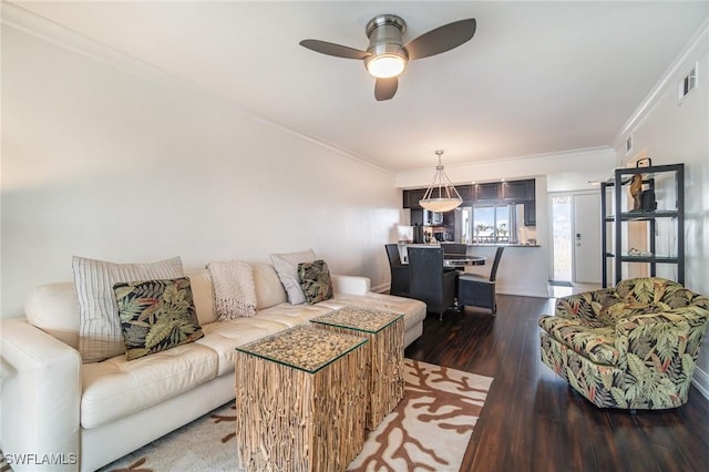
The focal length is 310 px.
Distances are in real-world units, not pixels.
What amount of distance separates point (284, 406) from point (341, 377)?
30cm

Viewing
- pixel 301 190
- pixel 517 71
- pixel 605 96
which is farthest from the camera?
pixel 301 190

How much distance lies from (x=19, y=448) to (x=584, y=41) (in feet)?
13.3

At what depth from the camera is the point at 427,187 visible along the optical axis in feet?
22.3

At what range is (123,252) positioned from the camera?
2428 mm

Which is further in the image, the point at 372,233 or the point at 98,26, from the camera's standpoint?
the point at 372,233

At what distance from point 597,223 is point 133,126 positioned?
8508mm

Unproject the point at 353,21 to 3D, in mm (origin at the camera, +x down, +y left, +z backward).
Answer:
(-1385, 4, -2004)

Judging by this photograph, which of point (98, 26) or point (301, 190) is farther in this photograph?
point (301, 190)

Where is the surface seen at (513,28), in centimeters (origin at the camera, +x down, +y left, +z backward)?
(-138, -106, -206)

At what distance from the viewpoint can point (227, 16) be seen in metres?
1.94

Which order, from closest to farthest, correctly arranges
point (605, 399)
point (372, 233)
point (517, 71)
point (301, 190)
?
point (605, 399) < point (517, 71) < point (301, 190) < point (372, 233)

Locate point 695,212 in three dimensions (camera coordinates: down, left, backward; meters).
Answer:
(-0.19, -2.69, -2.45)

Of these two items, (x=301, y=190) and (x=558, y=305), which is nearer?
(x=558, y=305)

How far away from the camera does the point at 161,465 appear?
1.60 meters

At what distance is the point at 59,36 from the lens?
2.10 metres

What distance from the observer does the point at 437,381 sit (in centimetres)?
251

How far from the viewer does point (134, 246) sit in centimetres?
249

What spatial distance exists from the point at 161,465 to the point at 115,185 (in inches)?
77.5

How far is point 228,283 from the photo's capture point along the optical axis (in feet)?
9.12

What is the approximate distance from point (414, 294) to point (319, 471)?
319cm

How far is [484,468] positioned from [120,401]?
6.08ft

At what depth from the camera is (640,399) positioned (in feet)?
6.56
